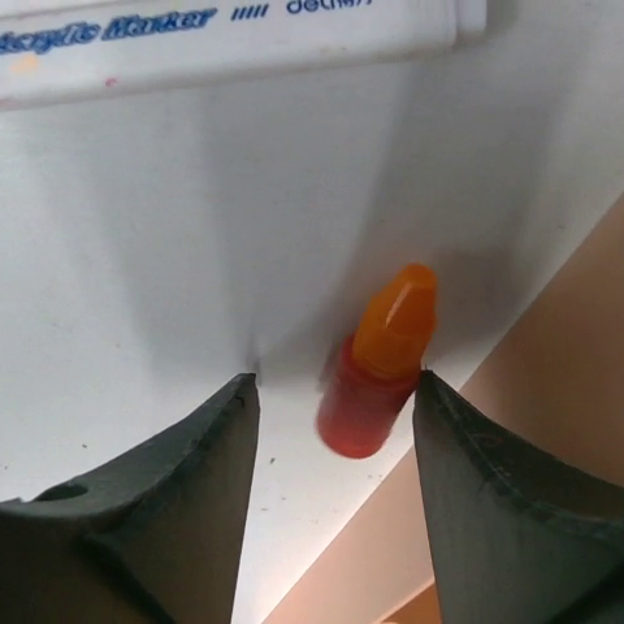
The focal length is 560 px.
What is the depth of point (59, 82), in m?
0.084
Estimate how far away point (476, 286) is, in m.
0.137
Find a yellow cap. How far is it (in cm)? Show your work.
Position in the image: (394, 330)
Endpoints: (378, 377), (418, 264)
Span in the image = sqrt((418 - 378)^2 + (377 - 264)^2) = 120 px
Physical span: about 3.0 cm
Distance = focal length * physical span / span in the image = 560 * 3.0 / 120 = 14.0 cm
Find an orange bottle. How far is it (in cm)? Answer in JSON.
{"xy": [375, 376], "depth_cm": 14.2}
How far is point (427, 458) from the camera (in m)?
0.124
